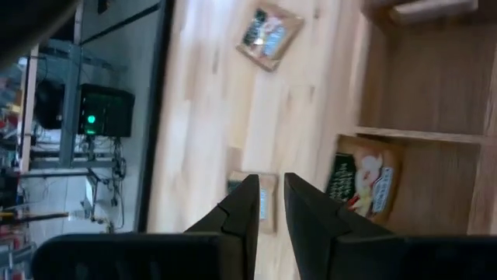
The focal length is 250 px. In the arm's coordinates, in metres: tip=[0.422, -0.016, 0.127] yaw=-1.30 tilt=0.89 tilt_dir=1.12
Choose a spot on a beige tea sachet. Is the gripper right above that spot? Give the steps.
Beige tea sachet: at (362, 180)
Where the gripper would land: (337, 187)
Gap right in the image ≈ 0.009 m
Gap up in the image ≈ 0.004 m
Image right, in the arm's axes = (cos(yaw), sin(yaw)) = (cos(-1.30), sin(-1.30)) = (0.267, -0.964)
Image up, in the arm's axes = (-sin(yaw), cos(yaw)) = (0.964, 0.267)
Move = gap right × image right + gap up × image up = 0.009 × (0.267, -0.964) + 0.004 × (0.964, 0.267) = (0.006, -0.008) m
New position = tip + move = (0.422, -0.016) + (0.006, -0.008) = (0.428, -0.024) m
Distance to move = √(0.006² + (-0.008)²) = 0.010 m
Lined up (within 0.02 m)? 0.010 < 0.02, so yes
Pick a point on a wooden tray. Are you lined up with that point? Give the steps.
Wooden tray: at (435, 101)
Where the gripper would land: (337, 187)
Gap right in the image ≈ 0.050 m
Gap up in the image ≈ 0.058 m
Image right, in the arm's axes = (cos(yaw), sin(yaw)) = (cos(-1.30), sin(-1.30)) = (0.267, -0.964)
Image up, in the arm's axes = (-sin(yaw), cos(yaw)) = (0.964, 0.267)
Move = gap right × image right + gap up × image up = 0.050 × (0.267, -0.964) + 0.058 × (0.964, 0.267) = (0.069, -0.033) m
New position = tip + move = (0.422, -0.016) + (0.069, -0.033) = (0.491, -0.049) m
Distance to move = √(0.069² + (-0.033)²) = 0.076 m
Lined up (within 0.02 m)? 0.076 ≥ 0.02, so no
